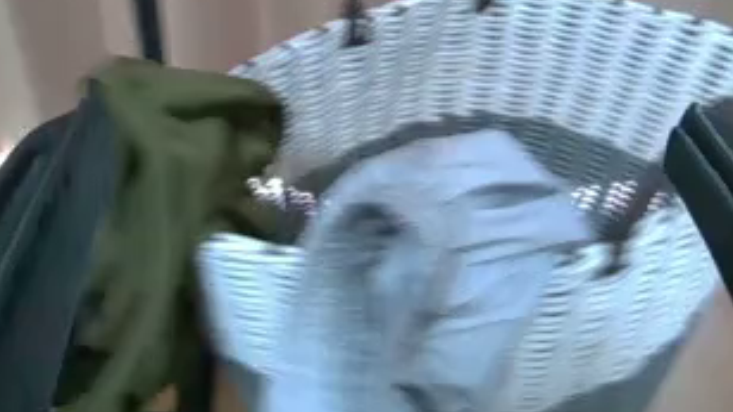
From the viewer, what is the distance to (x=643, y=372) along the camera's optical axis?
52.0 cm

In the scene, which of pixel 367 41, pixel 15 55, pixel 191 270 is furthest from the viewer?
pixel 15 55

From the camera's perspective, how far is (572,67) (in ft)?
2.257

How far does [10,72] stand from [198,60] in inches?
9.19

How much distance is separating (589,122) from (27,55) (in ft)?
2.190

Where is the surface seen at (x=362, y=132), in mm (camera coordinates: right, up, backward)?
(-3, 63, -662)

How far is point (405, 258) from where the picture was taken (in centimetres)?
34.5

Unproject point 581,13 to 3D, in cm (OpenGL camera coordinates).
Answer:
(18.4, 16.5, -66.4)

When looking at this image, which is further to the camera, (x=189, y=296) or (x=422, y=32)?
(x=422, y=32)

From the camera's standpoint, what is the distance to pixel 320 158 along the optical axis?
0.645 metres

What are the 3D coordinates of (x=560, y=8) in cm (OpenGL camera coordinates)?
(16.5, 16.8, -65.8)

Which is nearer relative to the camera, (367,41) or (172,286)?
(172,286)

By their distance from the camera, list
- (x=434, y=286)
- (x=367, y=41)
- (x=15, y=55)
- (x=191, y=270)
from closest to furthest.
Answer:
(x=434, y=286)
(x=191, y=270)
(x=367, y=41)
(x=15, y=55)

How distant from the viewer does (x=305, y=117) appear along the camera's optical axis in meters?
0.604

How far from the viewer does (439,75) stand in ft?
2.192

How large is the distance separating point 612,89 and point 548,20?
8.6 centimetres

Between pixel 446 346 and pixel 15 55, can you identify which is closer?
pixel 446 346

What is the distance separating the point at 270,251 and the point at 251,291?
0.040 metres

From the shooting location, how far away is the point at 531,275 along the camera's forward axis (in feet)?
1.222

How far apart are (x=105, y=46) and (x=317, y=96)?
455 millimetres

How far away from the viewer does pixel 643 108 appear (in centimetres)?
68.1

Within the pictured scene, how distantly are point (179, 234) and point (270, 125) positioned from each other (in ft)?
0.361

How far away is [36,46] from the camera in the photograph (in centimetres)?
92.7
